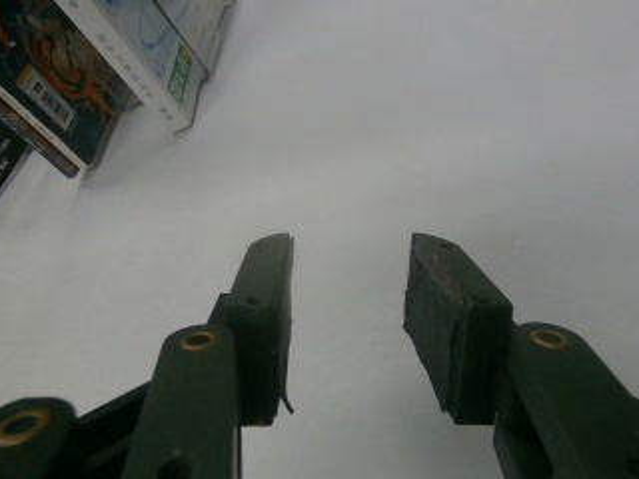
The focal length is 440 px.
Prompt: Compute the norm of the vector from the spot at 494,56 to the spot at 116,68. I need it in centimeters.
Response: about 19.9 centimeters

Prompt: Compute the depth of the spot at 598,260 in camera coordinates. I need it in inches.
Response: about 5.4 inches

